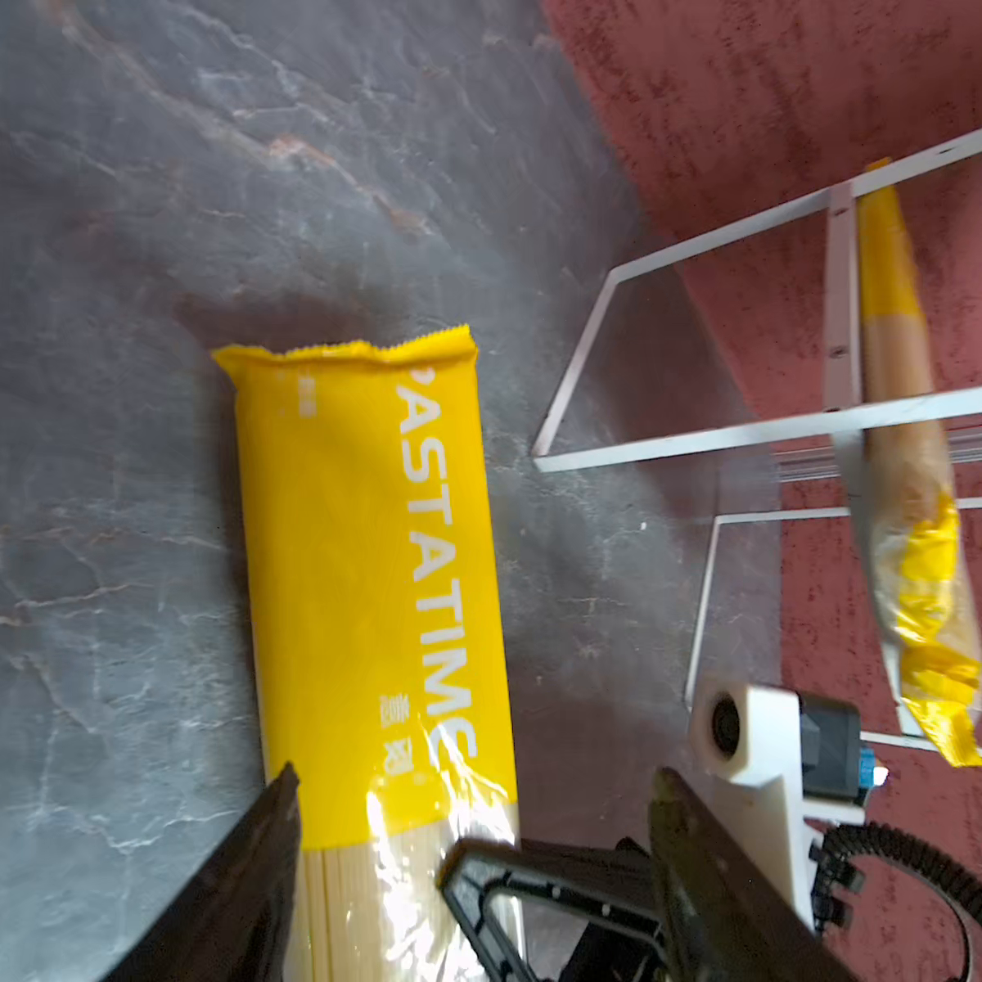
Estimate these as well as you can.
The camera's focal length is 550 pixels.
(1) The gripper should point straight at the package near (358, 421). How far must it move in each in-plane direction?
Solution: left by 1.5 inches and up by 1.0 inches
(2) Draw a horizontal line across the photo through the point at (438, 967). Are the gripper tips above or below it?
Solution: above
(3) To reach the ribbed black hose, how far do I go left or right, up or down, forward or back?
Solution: right by 4.9 inches, down by 3.7 inches and forward by 2.0 inches
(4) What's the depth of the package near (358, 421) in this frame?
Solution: 7.0 inches
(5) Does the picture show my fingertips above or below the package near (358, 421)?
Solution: below
